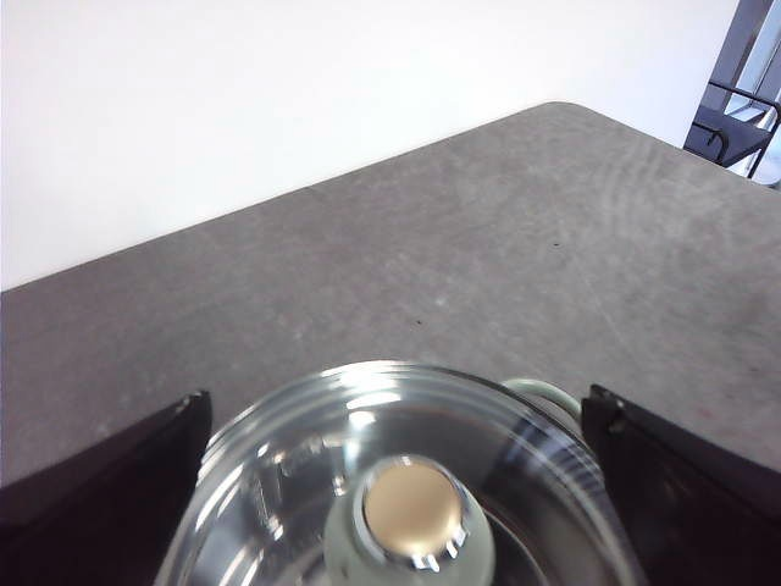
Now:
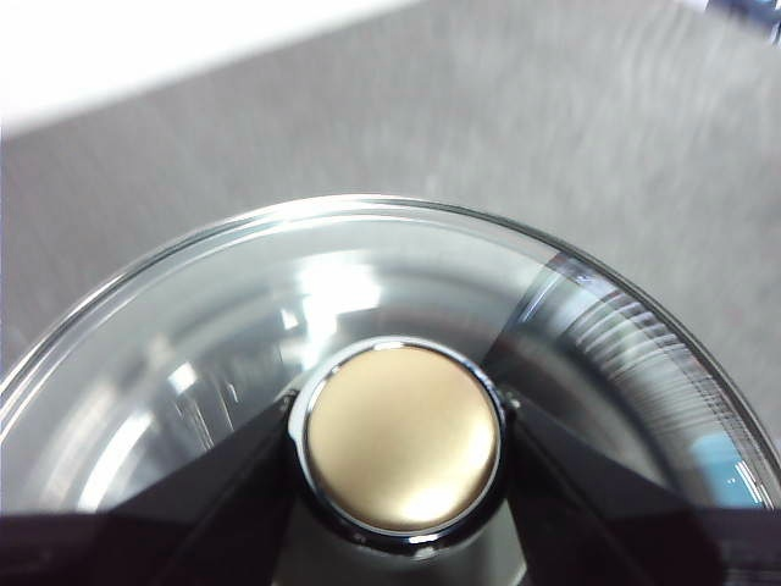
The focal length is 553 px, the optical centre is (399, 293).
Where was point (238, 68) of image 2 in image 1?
[281, 205]
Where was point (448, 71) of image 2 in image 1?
[454, 205]
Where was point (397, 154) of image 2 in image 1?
[412, 276]
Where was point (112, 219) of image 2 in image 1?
[178, 333]
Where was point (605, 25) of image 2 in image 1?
[588, 163]
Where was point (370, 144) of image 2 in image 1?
[389, 268]
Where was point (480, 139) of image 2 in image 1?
[481, 263]
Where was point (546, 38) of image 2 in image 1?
[537, 175]
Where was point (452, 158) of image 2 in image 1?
[458, 278]
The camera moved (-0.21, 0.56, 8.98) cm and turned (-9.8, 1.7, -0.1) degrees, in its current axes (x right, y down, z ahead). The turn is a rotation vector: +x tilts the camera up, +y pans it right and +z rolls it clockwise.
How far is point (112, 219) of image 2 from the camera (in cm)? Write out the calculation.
Match in image 1: (178, 333)
Lens distortion: small
Corrected for the turn = (178, 333) rotated by (9.8, -1.7, 0.1) degrees = (158, 238)
Shift in x = 158 - 112 = 46 px
Pixels from centre = 158 - 399 = -241 px
Depth = (focal length * move right - pixels from centre * move ahead) / shift = (553 * (-0.21) - (-241) * 8.98) / 46 = (-116.13 - (-2164.18)) / 46 = 2048.05 / 46 = 44.5 cm
